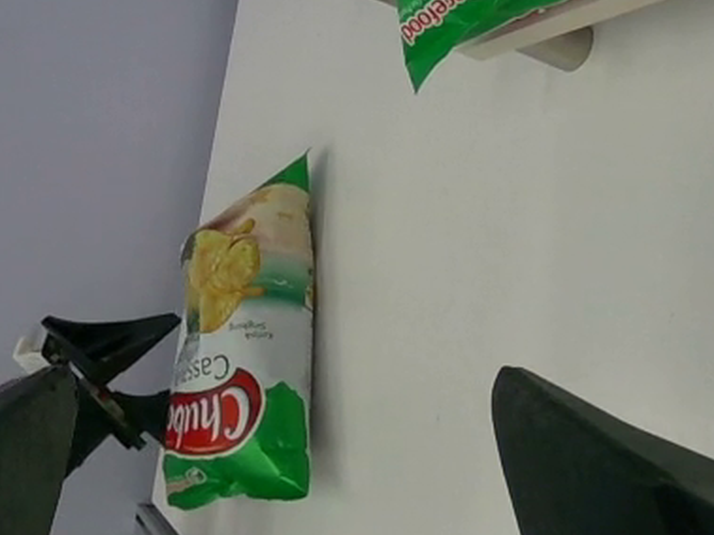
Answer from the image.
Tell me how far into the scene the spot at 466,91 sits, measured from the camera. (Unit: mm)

~470mm

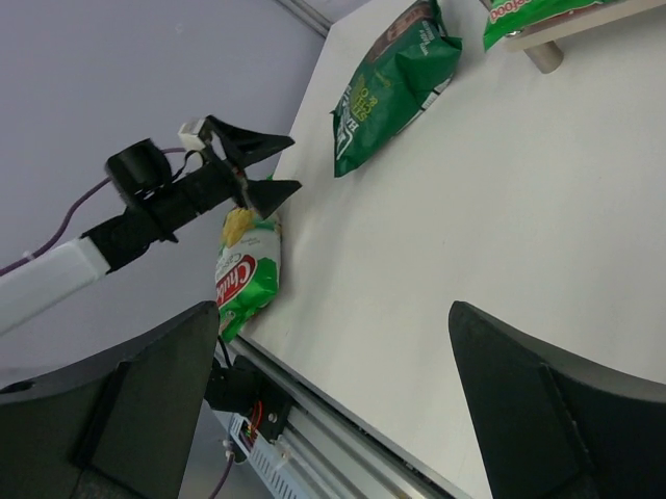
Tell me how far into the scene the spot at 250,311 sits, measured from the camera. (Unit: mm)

~686mm

